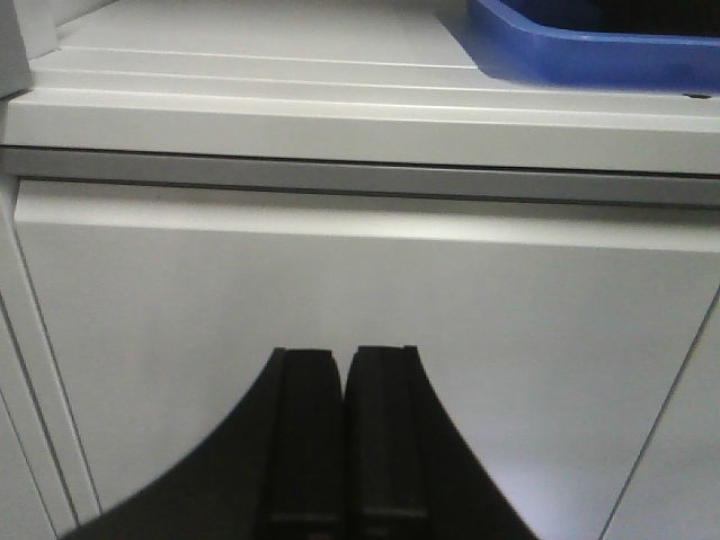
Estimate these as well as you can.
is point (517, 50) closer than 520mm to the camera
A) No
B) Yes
B
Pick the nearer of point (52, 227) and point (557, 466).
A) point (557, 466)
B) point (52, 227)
B
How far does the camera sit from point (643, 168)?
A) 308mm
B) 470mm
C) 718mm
A
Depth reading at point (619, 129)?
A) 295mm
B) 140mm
A
